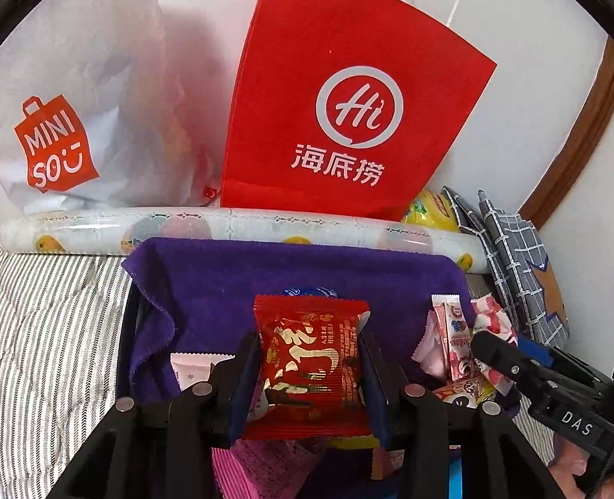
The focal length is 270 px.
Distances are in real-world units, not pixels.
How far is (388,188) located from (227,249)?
0.186 meters

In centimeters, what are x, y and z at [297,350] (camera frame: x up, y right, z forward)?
(-4.0, -0.4, 10.0)

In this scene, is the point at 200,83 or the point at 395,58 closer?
the point at 395,58

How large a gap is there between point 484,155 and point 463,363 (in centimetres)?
40.7

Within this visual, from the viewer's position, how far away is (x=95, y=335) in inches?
6.02

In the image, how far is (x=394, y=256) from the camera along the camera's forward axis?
0.272m

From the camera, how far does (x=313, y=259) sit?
0.800ft

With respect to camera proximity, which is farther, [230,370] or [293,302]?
[293,302]

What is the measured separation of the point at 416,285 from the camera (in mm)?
285

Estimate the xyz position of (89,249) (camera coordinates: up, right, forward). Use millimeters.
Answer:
(5, -200, 184)

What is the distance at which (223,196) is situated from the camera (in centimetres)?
26.7

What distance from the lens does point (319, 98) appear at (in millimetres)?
209

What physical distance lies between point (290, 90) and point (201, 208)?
0.129m

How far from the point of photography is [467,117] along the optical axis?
0.219m

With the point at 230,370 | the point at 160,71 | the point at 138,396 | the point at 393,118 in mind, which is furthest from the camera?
the point at 393,118

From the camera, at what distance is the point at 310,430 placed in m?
0.083

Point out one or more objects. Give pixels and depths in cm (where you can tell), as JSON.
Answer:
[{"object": "purple cloth", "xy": [260, 267], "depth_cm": 22.9}, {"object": "white plastic bag", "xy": [66, 121]}, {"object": "red paper bag", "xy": [346, 107], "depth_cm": 21.6}, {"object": "printed roll", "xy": [226, 228], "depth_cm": 21.7}]

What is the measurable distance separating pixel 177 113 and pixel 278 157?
0.361 feet
